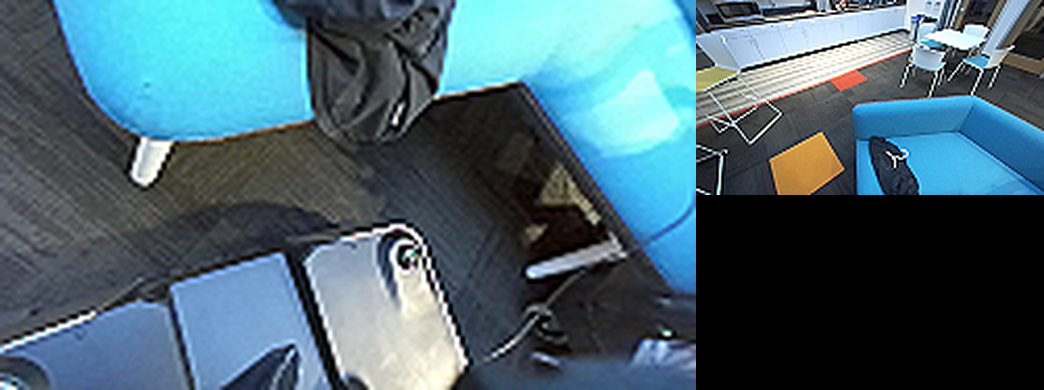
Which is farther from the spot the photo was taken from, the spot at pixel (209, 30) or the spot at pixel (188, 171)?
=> the spot at pixel (188, 171)
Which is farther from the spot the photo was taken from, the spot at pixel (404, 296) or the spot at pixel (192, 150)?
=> the spot at pixel (192, 150)
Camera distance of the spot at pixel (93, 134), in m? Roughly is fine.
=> ~0.65 metres
